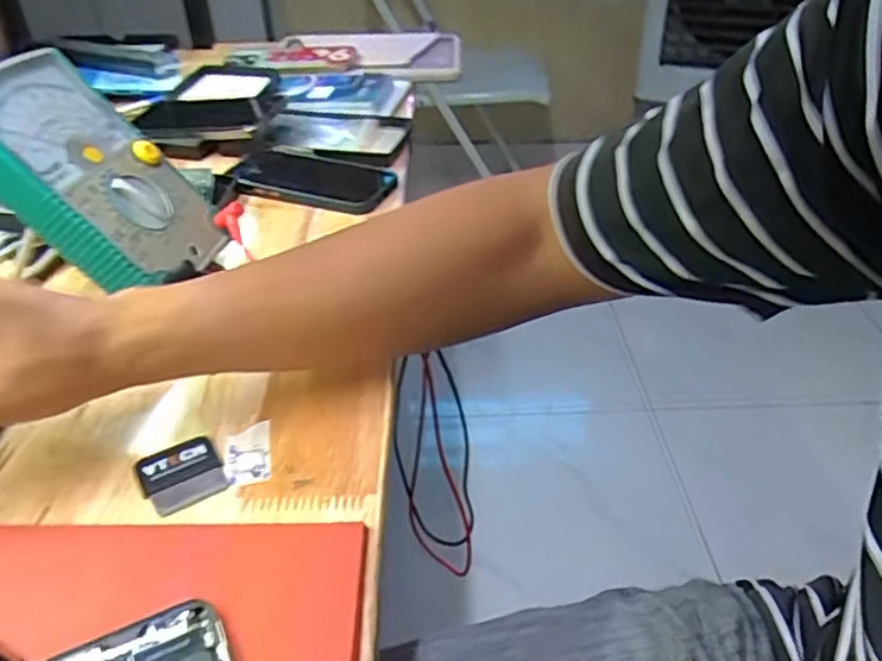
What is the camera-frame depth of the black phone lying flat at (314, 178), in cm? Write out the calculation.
Edges: (232, 168), (389, 196)
Physical span across the view: about 14.1 cm
Span in pixels = sqrt((389 - 232)^2 + (196 - 168)^2) = 159 px
Focal length: about 710 px
Depth = focal length * physical span / span in pixels = 710 * 14.1 / 159 = 63.0 cm
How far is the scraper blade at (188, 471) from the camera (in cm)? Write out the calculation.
Edges: (142, 492), (222, 459)
Physical span across the view: about 4.4 cm
Span in pixels = sqrt((222 - 142)^2 + (492 - 459)^2) = 87 px
Depth = focal length * physical span / span in pixels = 710 * 4.4 / 87 = 35.9 cm
